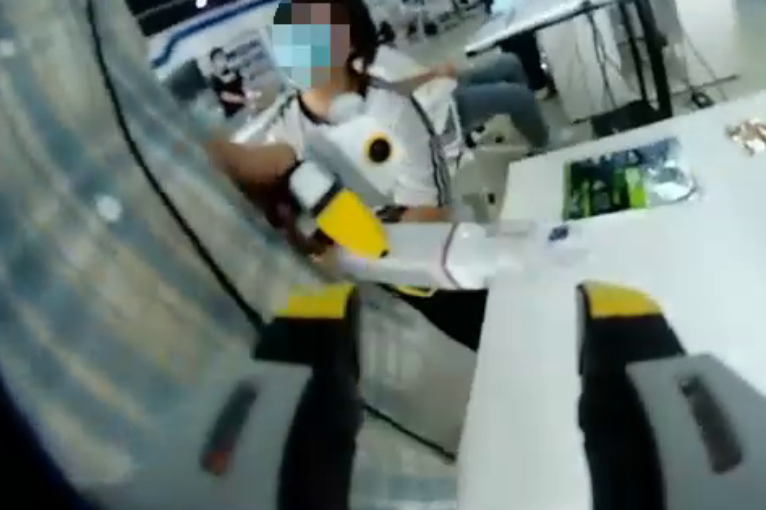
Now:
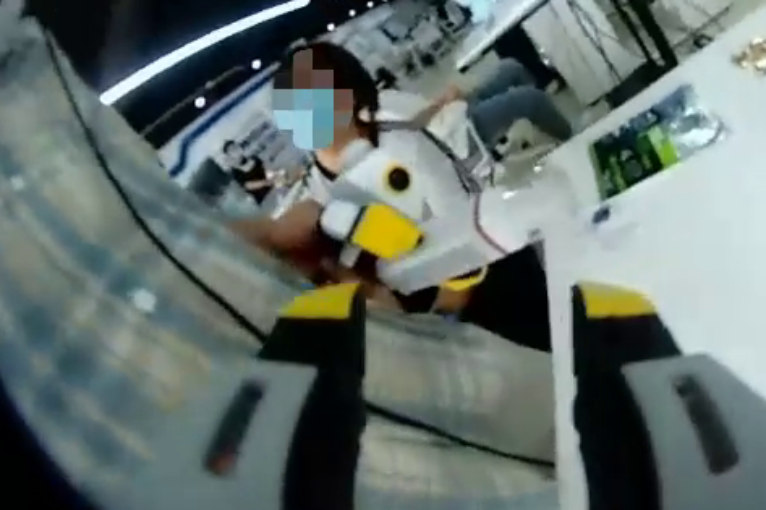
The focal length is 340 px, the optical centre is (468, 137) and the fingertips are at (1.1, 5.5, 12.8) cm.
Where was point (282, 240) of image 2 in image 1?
[249, 174]
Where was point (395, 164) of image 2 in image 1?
[380, 133]
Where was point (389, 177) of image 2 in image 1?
[371, 147]
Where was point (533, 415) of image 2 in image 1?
[448, 405]
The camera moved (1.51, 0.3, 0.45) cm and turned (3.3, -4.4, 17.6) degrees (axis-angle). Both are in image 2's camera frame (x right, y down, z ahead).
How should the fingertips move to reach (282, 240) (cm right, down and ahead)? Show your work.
In image 1: (249, 174)
Lens distortion: large, but it mostly cancels out here
With the camera's turn undone = (249, 174) rotated by (-3.3, 4.4, -17.6) degrees = (305, 251)
Shift in x = 305 - 282 = 23 px
Pixels from centre = 305 - 468 = -163 px
Depth = (focal length * move right - pixels from centre * move ahead) / shift = (340 * 1.51 - (-163) * 0.45) / 23 = (513.4 - (-73.35)) / 23 = 586.75 / 23 = 25.5 cm
Right of the camera ~ -16.3 cm
Down from the camera ~ 9.0 cm
From the fingertips = (right, down, depth) - fingertips = (-16.3, 9.0, 25.5) - (1.1, 5.5, 12.8) = (-17.4, 3.5, 12.7) cm
Would closing now pinch that exact spot? no
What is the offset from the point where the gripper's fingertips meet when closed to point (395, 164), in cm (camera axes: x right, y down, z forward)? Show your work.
In image 1: (380, 133)
Lens distortion: small
With the camera's turn undone = (380, 133) rotated by (-3.3, 4.4, -17.6) degrees = (413, 175)
Shift in x = 413 - 395 = 18 px
Pixels from centre = 413 - 468 = -55 px
Depth = (focal length * move right - pixels from centre * move ahead) / shift = (340 * 1.51 - (-55) * 0.45) / 18 = (513.4 - (-24.75)) / 18 = 538.15 / 18 = 29.9 cm
Right of the camera = (x - centre x) * depth / focal length = (395 - 468) * 29.9 / 340 = -6.4 cm
Down from the camera = (y - centre y) * depth / focal length = (164 - 137) * 29.9 / 340 = 2.4 cm
From the fingertips = (right, down, depth) - fingertips = (-6.4, 2.4, 29.9) - (1.1, 5.5, 12.8) = (-7.5, -3.1, 17.1) cm
Would closing now pinch that exact spot? no
